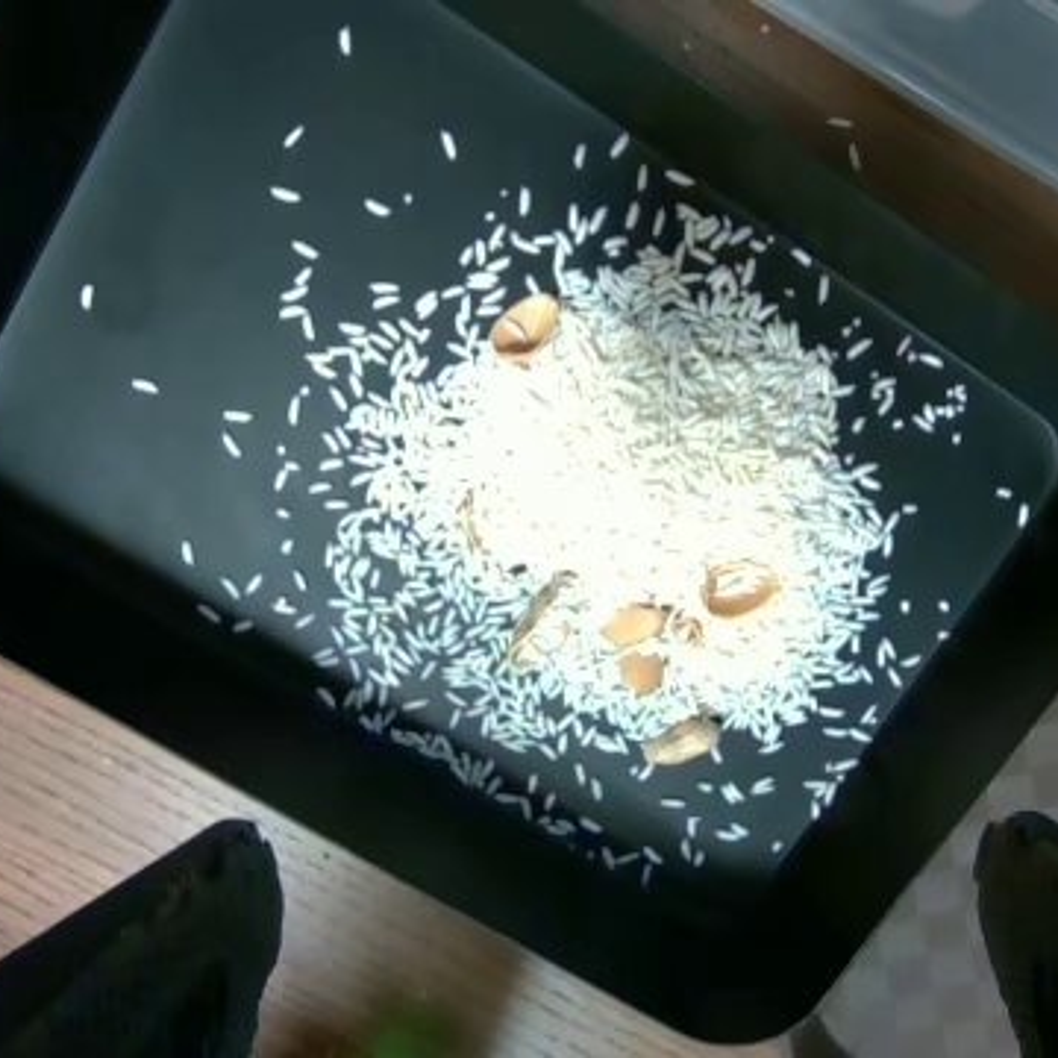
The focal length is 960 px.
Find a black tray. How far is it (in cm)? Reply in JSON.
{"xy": [16, 515], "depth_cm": 24.5}
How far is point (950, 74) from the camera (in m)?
0.222
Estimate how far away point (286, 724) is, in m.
0.248
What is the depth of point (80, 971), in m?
0.063
